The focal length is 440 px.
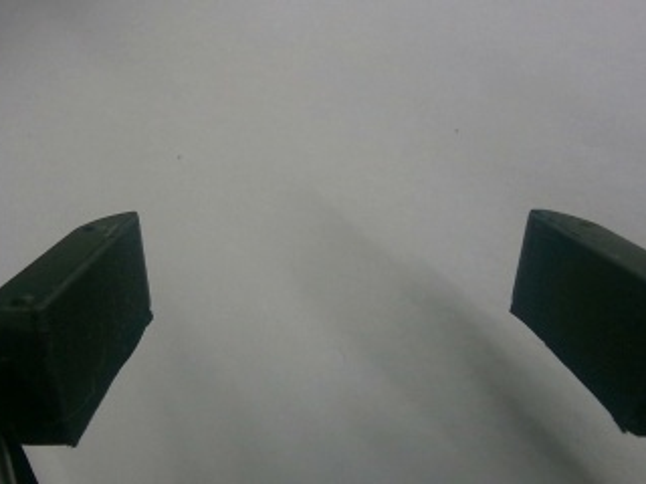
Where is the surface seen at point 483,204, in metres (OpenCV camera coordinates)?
(0.052, -0.012, 0.145)

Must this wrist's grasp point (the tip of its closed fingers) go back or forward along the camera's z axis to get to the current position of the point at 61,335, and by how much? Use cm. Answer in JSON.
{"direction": "back", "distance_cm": 4.8}

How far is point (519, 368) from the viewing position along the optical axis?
4.86 inches

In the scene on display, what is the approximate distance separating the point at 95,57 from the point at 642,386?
261mm

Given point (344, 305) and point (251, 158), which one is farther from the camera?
point (251, 158)

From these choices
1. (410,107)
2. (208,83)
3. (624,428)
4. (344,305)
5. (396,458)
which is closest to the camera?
(624,428)

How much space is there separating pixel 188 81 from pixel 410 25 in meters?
0.102

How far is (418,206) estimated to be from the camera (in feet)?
0.492

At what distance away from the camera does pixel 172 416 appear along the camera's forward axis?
0.460 feet

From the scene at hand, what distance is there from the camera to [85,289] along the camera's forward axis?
7.2cm

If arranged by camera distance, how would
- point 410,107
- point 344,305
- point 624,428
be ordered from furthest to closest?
point 410,107, point 344,305, point 624,428

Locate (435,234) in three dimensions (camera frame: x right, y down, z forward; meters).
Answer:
(0.036, -0.002, 0.145)

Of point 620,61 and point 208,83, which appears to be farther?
point 208,83

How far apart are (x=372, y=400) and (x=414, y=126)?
9.7 centimetres

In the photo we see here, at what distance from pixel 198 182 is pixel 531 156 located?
12.3 centimetres

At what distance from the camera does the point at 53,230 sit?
7.26 inches

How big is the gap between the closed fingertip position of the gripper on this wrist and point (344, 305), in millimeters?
33

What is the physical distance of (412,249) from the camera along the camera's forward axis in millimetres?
145

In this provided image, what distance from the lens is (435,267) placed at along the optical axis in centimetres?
14.0

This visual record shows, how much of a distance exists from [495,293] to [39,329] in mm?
117

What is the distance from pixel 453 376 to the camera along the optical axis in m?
0.126

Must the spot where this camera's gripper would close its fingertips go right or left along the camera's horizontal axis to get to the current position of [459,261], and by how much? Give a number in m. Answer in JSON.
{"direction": "right", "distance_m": 0.040}

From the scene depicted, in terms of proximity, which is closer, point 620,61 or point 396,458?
point 396,458

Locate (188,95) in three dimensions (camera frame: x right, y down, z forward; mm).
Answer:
(-62, -67, 198)

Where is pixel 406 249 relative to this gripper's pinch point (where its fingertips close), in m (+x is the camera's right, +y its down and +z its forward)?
(0.024, -0.004, 0.032)

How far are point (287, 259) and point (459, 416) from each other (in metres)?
0.072

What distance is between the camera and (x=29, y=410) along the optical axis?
0.213 ft
